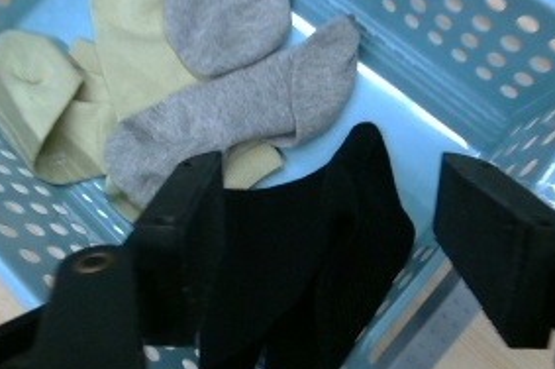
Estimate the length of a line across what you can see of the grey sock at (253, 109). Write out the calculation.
Physical size ≈ 13.8 cm
Edges: (111, 174), (356, 63)
Size in the image = √((356 - 111)² + (174 - 63)²) = 269 px
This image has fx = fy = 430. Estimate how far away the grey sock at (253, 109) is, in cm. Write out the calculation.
Distance from the camera = focal length · physical size / size in the image = 430 · 13.8 / 269 = 22.1 cm
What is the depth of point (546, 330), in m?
0.074
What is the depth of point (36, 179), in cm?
22.9
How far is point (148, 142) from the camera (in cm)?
21.4
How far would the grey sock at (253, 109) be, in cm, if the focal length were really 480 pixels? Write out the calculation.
Distance from the camera = focal length · physical size / size in the image = 480 · 13.8 / 269 = 24.6 cm
